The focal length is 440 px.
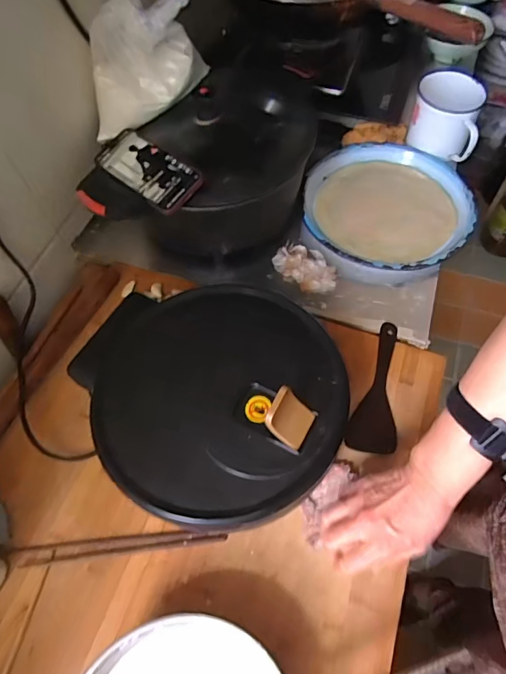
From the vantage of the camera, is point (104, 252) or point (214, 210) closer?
point (214, 210)

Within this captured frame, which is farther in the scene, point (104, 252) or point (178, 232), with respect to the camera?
point (104, 252)

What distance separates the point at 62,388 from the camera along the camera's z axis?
0.652 m

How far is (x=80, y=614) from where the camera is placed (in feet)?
1.721

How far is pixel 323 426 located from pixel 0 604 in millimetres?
427

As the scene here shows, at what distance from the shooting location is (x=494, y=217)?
4.944ft

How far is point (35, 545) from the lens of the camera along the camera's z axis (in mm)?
559

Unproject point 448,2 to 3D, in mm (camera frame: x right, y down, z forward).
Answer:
(458, -780, 1008)

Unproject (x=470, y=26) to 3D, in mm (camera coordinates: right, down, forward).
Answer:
(316, -450, 623)

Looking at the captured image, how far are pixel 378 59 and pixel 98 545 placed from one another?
1.175 meters

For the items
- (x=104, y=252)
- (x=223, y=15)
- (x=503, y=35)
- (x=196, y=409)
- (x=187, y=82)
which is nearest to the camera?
(x=196, y=409)

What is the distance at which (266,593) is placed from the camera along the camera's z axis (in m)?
0.519

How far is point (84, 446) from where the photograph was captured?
1.993ft

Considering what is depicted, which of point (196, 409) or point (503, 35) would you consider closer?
point (196, 409)

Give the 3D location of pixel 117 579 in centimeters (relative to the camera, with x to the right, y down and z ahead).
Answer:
(-16.1, 29.1, 53.6)

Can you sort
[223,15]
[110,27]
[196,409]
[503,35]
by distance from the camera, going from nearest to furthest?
1. [196,409]
2. [110,27]
3. [223,15]
4. [503,35]

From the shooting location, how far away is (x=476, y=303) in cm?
149.2

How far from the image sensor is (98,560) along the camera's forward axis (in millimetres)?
546

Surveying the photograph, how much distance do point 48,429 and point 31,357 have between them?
11.0 cm

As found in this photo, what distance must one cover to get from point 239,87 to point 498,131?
3.619ft

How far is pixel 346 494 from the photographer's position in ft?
1.502

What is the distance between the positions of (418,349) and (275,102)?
18.88 inches

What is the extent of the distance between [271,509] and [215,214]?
40.5cm
